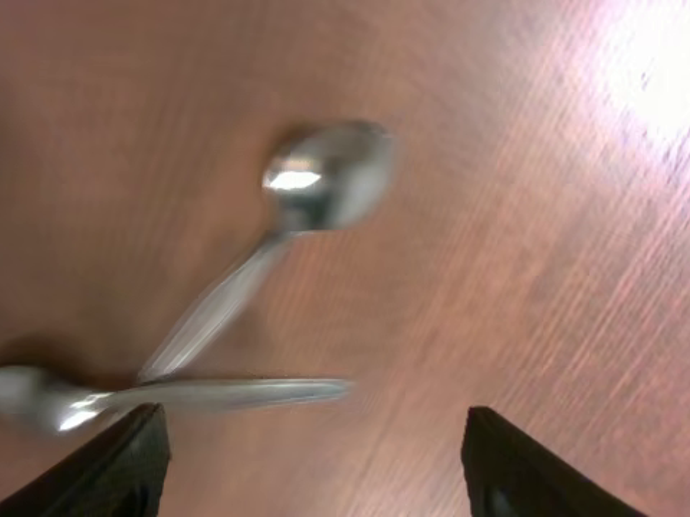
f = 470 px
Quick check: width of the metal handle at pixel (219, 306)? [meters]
0.012 m.
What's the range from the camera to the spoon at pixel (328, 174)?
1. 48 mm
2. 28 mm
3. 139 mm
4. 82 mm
3
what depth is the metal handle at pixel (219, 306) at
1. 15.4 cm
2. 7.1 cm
1
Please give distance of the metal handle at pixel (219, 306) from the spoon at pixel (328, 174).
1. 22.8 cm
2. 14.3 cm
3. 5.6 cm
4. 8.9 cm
3
